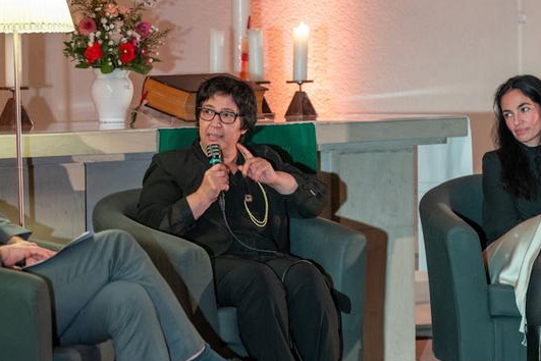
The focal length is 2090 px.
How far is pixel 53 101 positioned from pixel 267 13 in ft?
5.75

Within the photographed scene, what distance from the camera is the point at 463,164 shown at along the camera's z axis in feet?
29.1

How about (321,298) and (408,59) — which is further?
(408,59)

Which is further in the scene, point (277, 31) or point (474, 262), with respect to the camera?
point (277, 31)

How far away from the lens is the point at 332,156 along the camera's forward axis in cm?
746

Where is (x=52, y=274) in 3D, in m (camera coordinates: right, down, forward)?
(-0.55, 0.24, 5.24)

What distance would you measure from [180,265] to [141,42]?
1.51 m

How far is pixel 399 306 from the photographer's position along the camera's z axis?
766 cm

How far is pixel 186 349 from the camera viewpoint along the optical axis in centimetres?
527

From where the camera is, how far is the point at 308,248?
663cm

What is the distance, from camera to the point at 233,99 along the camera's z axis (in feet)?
21.1

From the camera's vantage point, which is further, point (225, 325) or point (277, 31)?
point (277, 31)

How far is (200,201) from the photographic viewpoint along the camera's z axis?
20.4 ft

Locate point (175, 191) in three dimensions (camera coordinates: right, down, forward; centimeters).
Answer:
(-29, 3, 647)

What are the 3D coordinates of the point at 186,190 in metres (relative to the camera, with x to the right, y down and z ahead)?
(-0.26, 0.03, 6.47)

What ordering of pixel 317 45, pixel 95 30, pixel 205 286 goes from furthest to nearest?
1. pixel 317 45
2. pixel 95 30
3. pixel 205 286

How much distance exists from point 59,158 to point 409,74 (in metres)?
4.88

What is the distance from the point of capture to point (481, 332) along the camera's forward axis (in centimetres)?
661

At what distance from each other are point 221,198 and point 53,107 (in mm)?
2835

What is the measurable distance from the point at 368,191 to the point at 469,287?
103cm

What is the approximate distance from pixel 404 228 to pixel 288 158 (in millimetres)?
916

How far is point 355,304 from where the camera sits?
6.41 meters

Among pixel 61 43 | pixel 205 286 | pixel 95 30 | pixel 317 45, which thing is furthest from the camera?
pixel 317 45
